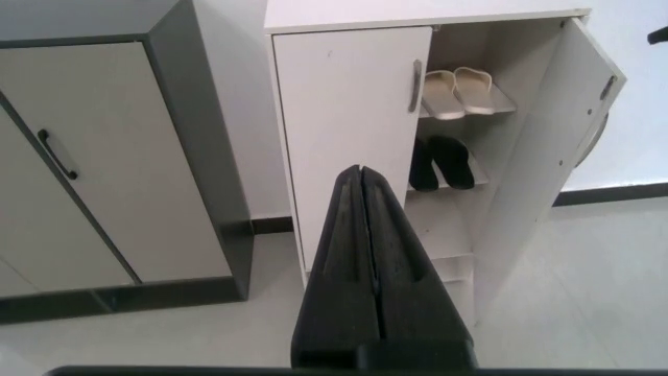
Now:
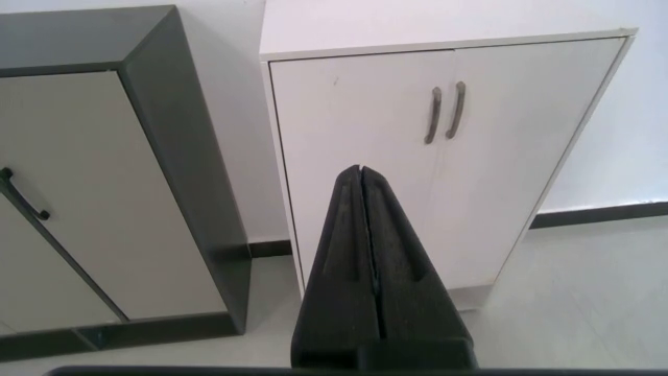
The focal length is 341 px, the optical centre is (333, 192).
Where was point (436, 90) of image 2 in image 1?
[417, 62]
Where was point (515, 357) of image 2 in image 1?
[498, 322]
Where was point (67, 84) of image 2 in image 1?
[100, 53]
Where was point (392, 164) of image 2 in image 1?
[381, 131]
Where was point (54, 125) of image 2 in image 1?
[87, 91]
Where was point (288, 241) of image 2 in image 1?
[290, 218]
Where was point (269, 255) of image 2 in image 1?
[271, 232]
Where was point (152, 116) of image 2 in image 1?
[171, 85]
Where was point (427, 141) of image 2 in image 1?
[410, 110]
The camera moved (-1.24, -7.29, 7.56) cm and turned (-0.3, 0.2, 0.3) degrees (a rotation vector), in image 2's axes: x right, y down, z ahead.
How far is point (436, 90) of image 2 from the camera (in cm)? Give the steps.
Match in image 1: (417, 62)
Lens distortion: small
With the camera's turn undone = (417, 62) rotated by (0.3, -0.2, -0.3) degrees = (415, 60)
Disparity in y = 60 - 90 = -30 px
Pixels from centre = 60 - 192 = -132 px
Depth = (focal length · move down - pixels from centre · move ahead) / disparity = (341 · (-7.29) - (-132) · 7.56) / (-30) = (-2485.89 - (-997.92)) / (-30) = -1487.97 / (-30) = 49.6 cm
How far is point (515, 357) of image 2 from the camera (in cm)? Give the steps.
Match in image 1: (498, 322)
Lens distortion: small
With the camera's turn undone = (498, 322) rotated by (0.3, -0.2, -0.3) degrees = (497, 319)
Disparity in y = 319 - 357 = -38 px
Pixels from centre = 319 - 192 = 127 px
Depth = (focal length · move down - pixels from centre · move ahead) / disparity = (341 · (-7.29) - 127 · 7.56) / (-38) = (-2485.89 - 960.12) / (-38) = -3446.01 / (-38) = 90.7 cm
